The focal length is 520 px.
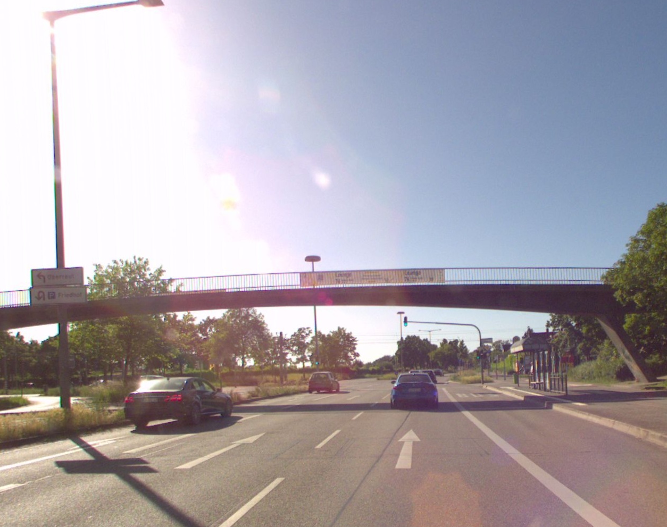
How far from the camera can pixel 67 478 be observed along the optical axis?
8462 mm

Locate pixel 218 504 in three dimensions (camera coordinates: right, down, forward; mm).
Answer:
(-1397, 2872, 6055)

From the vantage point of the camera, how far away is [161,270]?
4334cm

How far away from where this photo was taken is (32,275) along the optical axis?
16.0 meters

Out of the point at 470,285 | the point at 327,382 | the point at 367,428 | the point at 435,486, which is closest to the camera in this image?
the point at 435,486

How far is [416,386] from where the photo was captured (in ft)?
60.5

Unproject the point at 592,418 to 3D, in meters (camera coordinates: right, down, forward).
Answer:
(7.13, 4.12, 12.97)

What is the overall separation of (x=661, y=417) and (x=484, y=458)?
603 cm

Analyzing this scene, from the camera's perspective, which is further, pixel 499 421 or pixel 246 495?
pixel 499 421

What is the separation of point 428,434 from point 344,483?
5230mm

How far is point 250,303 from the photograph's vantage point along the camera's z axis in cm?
3083

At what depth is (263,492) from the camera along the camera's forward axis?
21.4 ft

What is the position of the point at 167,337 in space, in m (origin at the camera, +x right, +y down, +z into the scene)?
(-13.16, 6.04, 43.29)

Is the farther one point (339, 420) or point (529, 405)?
point (529, 405)

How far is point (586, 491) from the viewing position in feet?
18.3

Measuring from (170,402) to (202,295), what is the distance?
15.7 meters

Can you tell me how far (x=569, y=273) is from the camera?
2684cm

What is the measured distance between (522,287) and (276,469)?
23.0m

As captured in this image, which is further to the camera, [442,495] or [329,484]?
[329,484]

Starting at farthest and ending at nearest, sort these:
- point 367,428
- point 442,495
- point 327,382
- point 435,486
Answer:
point 327,382 > point 367,428 > point 435,486 > point 442,495

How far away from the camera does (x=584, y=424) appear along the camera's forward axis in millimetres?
11863

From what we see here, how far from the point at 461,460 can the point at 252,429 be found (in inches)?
307

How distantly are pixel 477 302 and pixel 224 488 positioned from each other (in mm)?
23843
